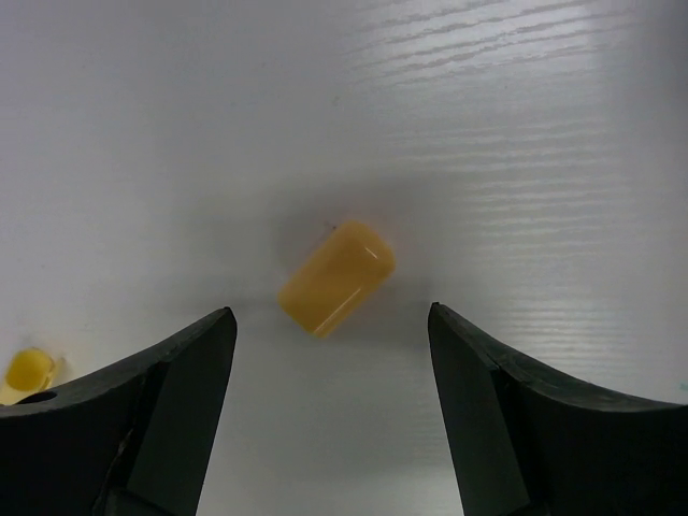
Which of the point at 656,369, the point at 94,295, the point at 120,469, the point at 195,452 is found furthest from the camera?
the point at 94,295

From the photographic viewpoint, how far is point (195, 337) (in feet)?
0.372

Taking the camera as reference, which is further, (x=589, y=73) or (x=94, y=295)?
(x=94, y=295)

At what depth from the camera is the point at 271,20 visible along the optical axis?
0.141 meters

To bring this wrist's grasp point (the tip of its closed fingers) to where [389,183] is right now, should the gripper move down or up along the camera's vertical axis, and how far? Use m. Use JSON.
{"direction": "up", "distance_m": 0.047}

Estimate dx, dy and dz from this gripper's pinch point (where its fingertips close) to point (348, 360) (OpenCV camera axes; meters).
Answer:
(0.006, 0.021, 0.022)

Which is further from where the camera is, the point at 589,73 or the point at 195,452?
the point at 589,73

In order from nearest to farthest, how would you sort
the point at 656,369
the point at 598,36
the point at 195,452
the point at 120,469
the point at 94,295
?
the point at 120,469 < the point at 195,452 < the point at 598,36 < the point at 656,369 < the point at 94,295

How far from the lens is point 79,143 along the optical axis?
0.161 m

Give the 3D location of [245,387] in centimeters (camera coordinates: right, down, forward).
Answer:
(-4.3, 5.4, 18.1)

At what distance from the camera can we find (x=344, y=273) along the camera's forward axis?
0.477ft

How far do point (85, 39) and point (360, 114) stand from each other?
102 mm

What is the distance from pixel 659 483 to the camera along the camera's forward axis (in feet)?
0.148

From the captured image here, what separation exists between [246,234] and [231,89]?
0.052 metres

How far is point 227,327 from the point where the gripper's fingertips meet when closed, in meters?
0.035

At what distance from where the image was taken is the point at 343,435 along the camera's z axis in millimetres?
182

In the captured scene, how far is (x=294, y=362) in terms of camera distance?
0.175 metres

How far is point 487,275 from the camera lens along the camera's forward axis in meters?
0.156

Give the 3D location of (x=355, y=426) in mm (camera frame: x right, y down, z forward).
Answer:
(4, 70, 180)

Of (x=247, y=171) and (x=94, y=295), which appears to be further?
(x=94, y=295)

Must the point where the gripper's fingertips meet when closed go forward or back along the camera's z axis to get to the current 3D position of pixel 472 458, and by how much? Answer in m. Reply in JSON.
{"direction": "back", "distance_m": 0.049}

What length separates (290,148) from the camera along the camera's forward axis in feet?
0.498

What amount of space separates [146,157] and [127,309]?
2.53 inches

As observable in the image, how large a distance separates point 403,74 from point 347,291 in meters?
0.075

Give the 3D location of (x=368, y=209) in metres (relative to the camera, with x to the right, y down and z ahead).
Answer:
(0.008, -0.019, 0.154)

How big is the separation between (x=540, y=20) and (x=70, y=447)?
6.31 inches

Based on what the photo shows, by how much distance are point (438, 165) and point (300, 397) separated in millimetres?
109
